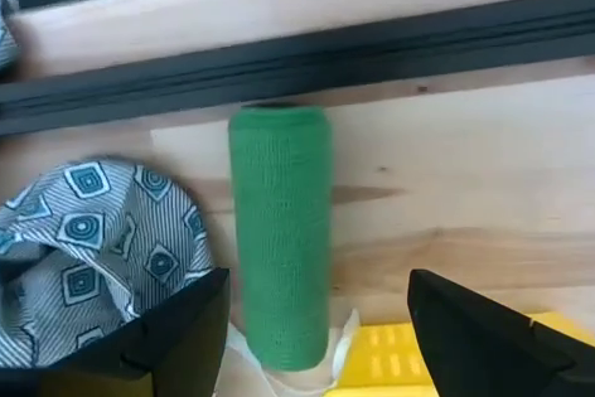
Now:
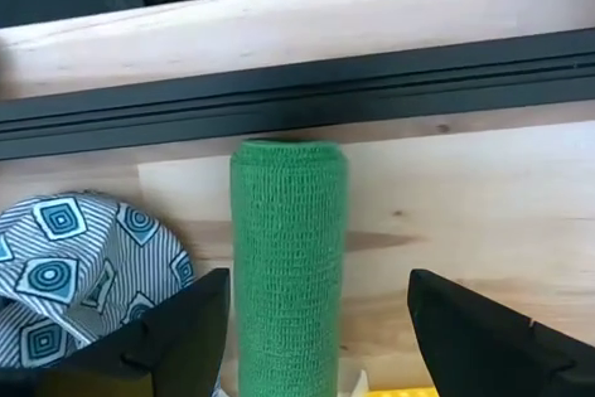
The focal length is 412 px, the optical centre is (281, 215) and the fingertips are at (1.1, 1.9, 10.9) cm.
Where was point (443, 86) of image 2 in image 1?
[426, 51]
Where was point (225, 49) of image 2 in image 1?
[222, 24]
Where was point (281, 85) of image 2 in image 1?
[273, 57]
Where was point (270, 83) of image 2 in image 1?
[261, 56]
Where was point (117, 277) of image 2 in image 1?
[138, 229]
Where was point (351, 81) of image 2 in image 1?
[339, 50]
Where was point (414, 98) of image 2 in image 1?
[397, 63]
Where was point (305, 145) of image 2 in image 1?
[292, 111]
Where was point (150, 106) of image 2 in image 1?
[159, 80]
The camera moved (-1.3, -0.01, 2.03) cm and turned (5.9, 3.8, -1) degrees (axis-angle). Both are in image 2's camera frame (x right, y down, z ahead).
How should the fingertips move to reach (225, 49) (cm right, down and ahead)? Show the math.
In image 1: (222, 24)
Lens distortion: small
Corrected for the turn = (222, 24) rotated by (-5.9, -3.8, 1) degrees = (200, 70)
Parallax in x = 200 - 225 = -25 px
Pixels from centre = 200 - 281 = -81 px
Depth = (focal length * move right - pixels from centre * move ahead) / parallax = (412 * (-1.3) - (-81) * 2.03) / (-25) = (-535.6 - (-164.43)) / (-25) = -371.17 / (-25) = 14.8 cm
Right of the camera = (x - centre x) * depth / focal length = (225 - 281) * 14.8 / 412 = -2.0 cm
Down from the camera = (y - centre y) * depth / focal length = (49 - 215) * 14.8 / 412 = -6.0 cm
From the fingertips = (right, down, depth) - fingertips = (-2.0, -6.0, 14.8) - (1.1, 1.9, 10.9) = (-3.1, -7.9, 3.9) cm
Between the fingers? no
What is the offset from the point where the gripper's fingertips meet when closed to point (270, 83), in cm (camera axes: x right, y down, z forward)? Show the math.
In image 1: (261, 56)
Lens distortion: small
Corrected for the turn = (261, 56) rotated by (-5.9, -3.8, 1) degrees = (237, 102)
Parallax in x = 237 - 270 = -33 px
Pixels from centre = 237 - 281 = -44 px
Depth = (focal length * move right - pixels from centre * move ahead) / parallax = (412 * (-1.3) - (-44) * 2.03) / (-33) = (-535.6 - (-89.32)) / (-33) = -446.28 / (-33) = 13.5 cm
Right of the camera = (x - centre x) * depth / focal length = (270 - 281) * 13.5 / 412 = -0.4 cm
Down from the camera = (y - centre y) * depth / focal length = (83 - 215) * 13.5 / 412 = -4.3 cm
From the fingertips = (right, down, depth) - fingertips = (-0.4, -4.3, 13.5) - (1.1, 1.9, 10.9) = (-1.5, -6.2, 2.6) cm
Between the fingers? no
